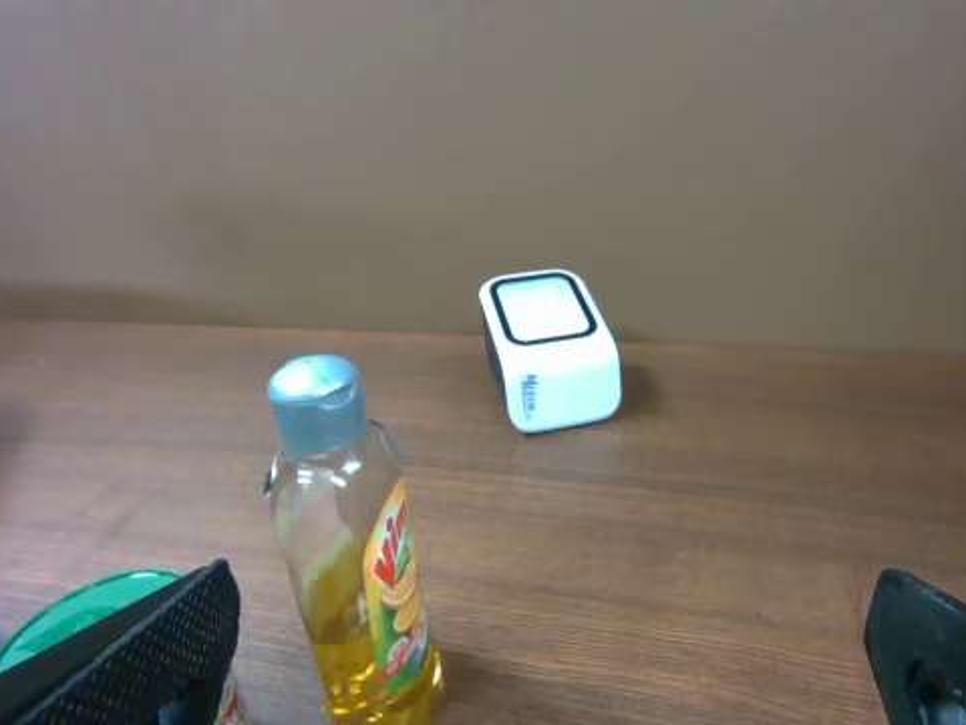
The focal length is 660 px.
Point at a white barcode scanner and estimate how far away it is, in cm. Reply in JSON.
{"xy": [552, 349], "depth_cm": 48.3}
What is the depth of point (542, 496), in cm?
42.6
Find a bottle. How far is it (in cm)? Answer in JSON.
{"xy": [333, 490], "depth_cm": 22.6}
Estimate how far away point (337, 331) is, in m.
0.697
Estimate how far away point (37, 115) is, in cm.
66.1
